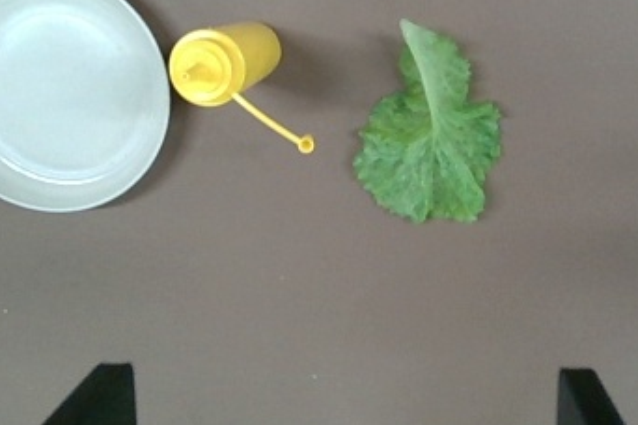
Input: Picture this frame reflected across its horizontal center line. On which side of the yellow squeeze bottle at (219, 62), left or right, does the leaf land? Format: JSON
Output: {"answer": "right"}
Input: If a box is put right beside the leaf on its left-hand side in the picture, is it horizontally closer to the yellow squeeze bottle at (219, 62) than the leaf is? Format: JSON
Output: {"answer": "yes"}
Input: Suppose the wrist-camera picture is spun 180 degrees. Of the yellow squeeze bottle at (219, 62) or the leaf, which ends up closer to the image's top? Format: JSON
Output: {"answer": "the leaf"}
